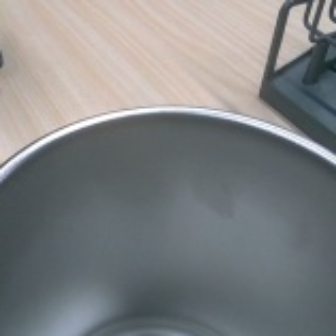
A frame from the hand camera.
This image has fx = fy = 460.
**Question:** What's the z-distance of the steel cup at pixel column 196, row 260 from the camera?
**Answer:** approximately 0.103 meters

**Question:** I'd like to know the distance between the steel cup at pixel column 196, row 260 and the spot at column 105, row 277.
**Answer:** approximately 0.020 meters

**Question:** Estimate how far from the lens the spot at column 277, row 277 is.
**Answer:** approximately 0.096 meters

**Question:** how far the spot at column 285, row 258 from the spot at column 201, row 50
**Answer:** approximately 0.250 meters

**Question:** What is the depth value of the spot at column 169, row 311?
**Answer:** approximately 0.109 meters

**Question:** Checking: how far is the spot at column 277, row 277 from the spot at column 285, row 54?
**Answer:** approximately 0.260 meters

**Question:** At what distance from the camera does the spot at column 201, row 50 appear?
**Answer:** approximately 0.324 meters

